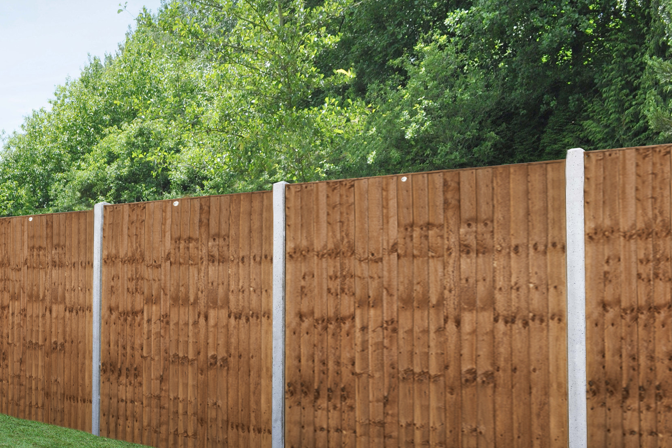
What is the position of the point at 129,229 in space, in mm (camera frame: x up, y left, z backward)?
(-44, 1642, -5170)

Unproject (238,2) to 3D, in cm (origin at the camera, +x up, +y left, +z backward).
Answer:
(396, 175, -1153)

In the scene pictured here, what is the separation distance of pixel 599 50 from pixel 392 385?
538 inches

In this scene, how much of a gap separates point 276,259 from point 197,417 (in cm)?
136

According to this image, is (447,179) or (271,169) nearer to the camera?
(447,179)

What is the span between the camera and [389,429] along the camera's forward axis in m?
3.82

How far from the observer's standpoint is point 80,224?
5547mm

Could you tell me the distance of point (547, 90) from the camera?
15656 millimetres

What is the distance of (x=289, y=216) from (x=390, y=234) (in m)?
0.77

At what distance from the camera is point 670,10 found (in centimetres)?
1052

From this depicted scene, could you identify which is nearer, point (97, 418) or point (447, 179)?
point (447, 179)

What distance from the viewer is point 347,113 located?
11.6 m

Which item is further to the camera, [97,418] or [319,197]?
[97,418]

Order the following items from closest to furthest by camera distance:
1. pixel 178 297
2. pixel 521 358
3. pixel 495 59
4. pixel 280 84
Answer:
pixel 521 358, pixel 178 297, pixel 280 84, pixel 495 59

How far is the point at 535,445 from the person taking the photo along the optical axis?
338cm

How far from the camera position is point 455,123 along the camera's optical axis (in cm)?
1394

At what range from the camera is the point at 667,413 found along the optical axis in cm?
306

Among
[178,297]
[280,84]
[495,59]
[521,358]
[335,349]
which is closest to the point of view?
[521,358]

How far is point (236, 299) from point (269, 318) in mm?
325

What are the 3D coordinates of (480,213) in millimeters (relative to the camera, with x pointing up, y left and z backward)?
(59, -783, -3551)

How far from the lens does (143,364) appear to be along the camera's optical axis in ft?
16.5

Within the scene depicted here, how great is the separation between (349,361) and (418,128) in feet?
33.5

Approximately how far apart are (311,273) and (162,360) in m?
1.55
